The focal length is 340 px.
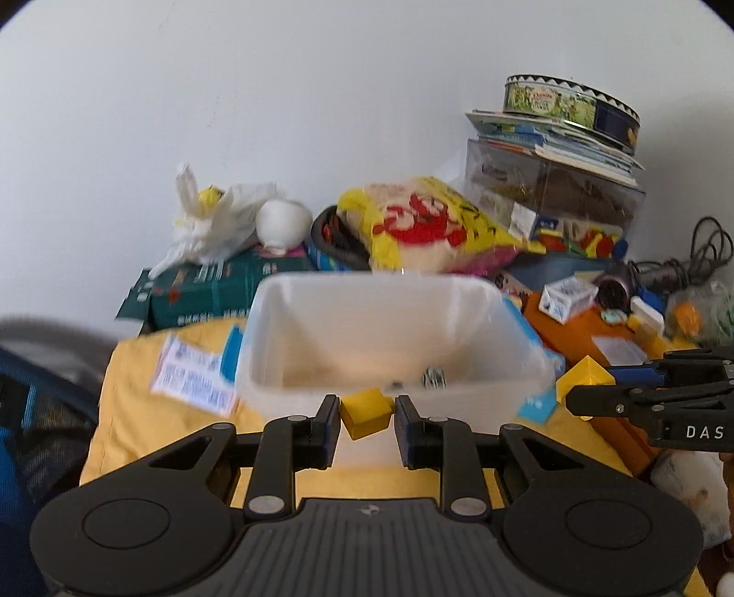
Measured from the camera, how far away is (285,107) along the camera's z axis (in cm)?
51.6

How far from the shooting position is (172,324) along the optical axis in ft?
1.55

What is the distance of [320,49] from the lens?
0.47 metres

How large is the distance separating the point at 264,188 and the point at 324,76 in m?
0.25

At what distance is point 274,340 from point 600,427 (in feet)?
1.45

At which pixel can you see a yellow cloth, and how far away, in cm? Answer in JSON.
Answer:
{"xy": [138, 368], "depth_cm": 37.7}

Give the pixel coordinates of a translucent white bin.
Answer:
(275, 349)

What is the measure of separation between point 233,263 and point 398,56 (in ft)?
1.65

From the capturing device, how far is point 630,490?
0.05 m

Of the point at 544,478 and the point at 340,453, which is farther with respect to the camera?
the point at 340,453

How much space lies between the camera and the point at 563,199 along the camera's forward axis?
491mm

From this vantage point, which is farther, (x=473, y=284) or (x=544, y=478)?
(x=473, y=284)

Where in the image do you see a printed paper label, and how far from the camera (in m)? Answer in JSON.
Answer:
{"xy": [193, 377], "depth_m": 0.383}

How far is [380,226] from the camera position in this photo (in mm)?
470

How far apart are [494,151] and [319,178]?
0.34 m

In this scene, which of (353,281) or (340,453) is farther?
(353,281)

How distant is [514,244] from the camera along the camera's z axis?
498 millimetres

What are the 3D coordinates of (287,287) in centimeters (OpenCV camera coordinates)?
(-8.7, -4.2, 37.6)

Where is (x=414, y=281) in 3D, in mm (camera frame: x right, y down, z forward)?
(58, -51, 392)

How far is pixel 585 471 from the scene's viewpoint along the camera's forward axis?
6.3cm
